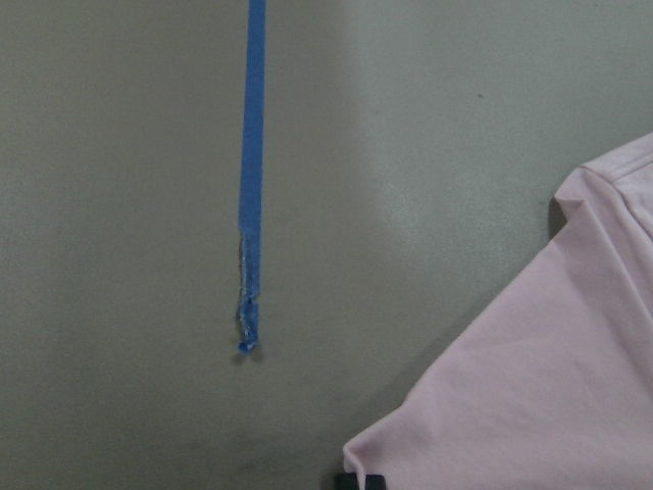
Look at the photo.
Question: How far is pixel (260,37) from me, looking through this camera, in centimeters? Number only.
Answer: 27.0

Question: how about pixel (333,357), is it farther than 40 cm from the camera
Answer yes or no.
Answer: No

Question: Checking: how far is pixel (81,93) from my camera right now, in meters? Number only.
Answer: 0.243

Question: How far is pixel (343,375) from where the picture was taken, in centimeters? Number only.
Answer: 18.0

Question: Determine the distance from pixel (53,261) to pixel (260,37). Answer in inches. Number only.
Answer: 6.5

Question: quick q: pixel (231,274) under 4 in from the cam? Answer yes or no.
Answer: No

